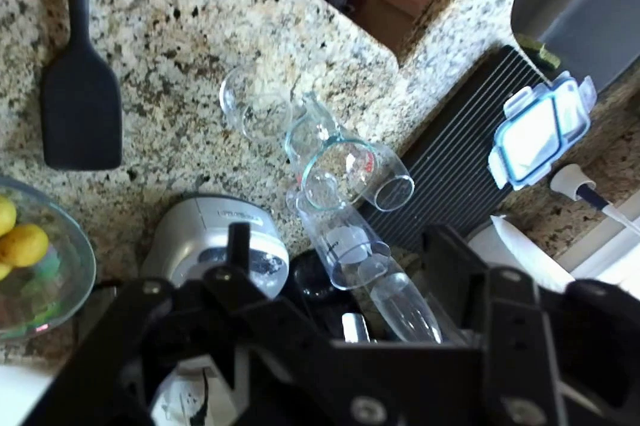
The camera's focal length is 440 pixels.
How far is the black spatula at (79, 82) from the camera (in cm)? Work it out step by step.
Real size ≈ 8.8 cm
Edges: (41, 84), (118, 81)
Size in pixels = √((118 - 41)² + (84 - 81)²) = 77 px
Depth = focal length · real size / size in pixels = 440 · 8.8 / 77 = 50.3 cm
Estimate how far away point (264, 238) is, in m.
0.660
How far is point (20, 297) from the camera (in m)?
0.603
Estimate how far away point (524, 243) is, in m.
0.954
